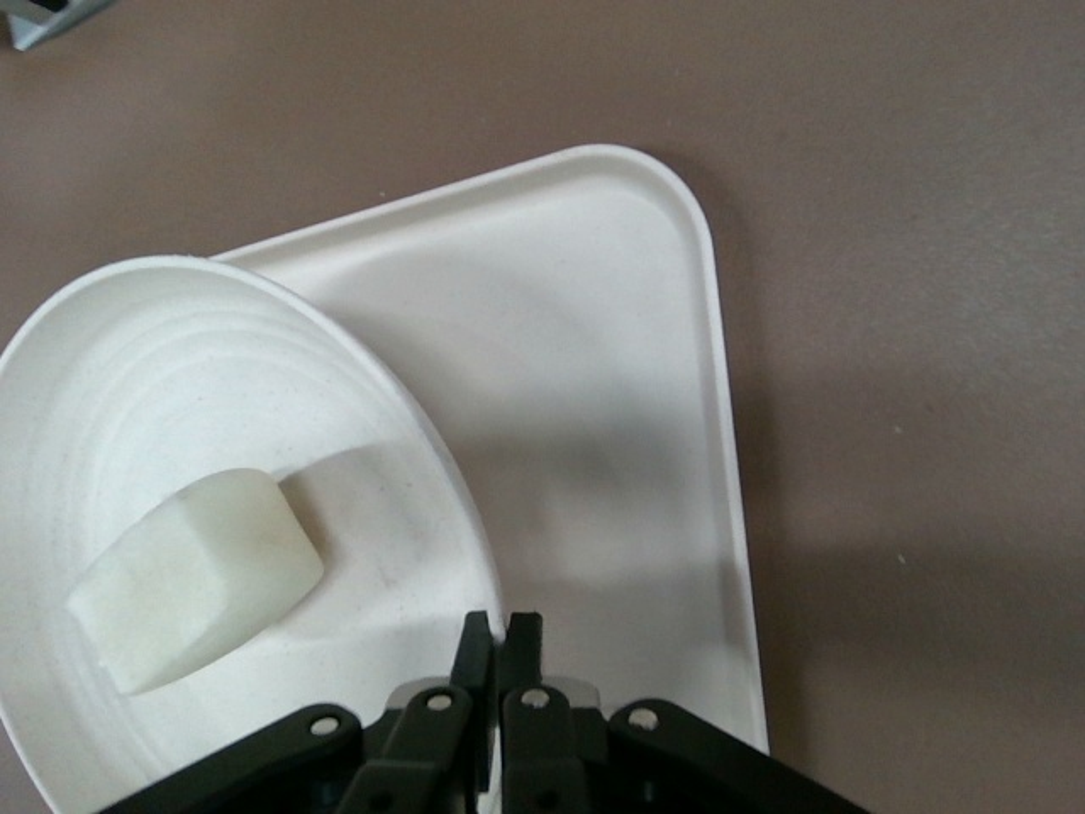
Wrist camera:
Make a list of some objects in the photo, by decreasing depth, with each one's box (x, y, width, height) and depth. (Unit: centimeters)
white rectangular tray: [219, 146, 547, 604], 18.7 cm
white block: [68, 470, 256, 224], 16.4 cm

